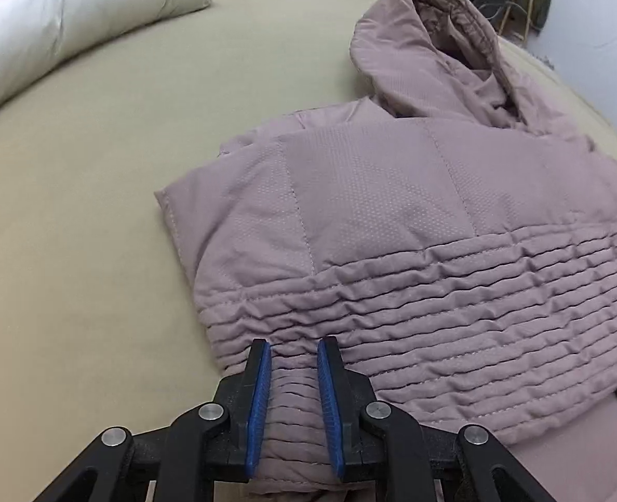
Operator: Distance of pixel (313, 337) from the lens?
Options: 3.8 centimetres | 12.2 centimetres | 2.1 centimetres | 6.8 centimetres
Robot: 12.2 centimetres
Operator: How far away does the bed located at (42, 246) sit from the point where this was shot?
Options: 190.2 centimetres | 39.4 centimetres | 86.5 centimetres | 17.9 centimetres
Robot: 17.9 centimetres
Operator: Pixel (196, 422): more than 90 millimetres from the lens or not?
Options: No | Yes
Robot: No
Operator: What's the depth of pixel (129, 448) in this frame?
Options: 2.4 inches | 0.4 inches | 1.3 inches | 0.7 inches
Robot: 2.4 inches
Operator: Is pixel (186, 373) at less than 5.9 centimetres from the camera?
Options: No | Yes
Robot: No
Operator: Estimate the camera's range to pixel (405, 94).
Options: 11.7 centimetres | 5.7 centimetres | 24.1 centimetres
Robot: 24.1 centimetres
